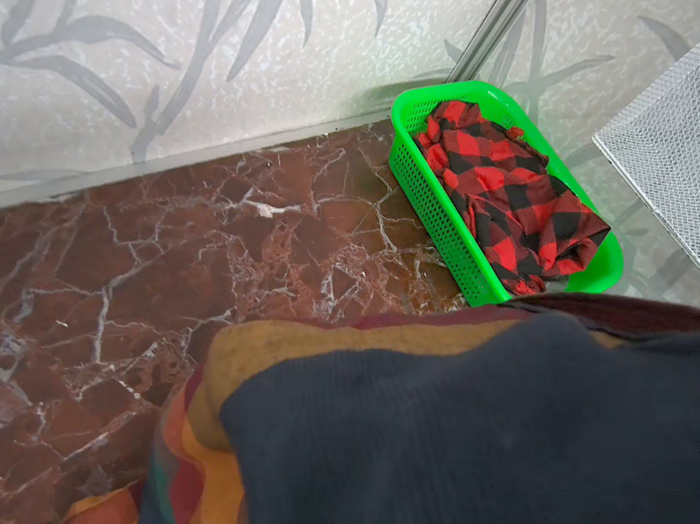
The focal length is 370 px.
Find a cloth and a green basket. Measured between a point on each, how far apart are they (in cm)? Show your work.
Cloth: at (536, 231), depth ~ 56.9 cm
Green basket: at (467, 263), depth ~ 52.5 cm
Difference across the image ~ 13.3 cm
Depth difference = 56.9 - 52.5 = 4.4 cm
Straight-line distance = sqrt(difference across the image**2 + depth difference**2) = sqrt(13.3**2 + 4.4**2) = 14.0 cm
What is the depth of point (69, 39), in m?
0.37
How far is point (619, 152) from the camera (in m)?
0.47
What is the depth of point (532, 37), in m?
0.62
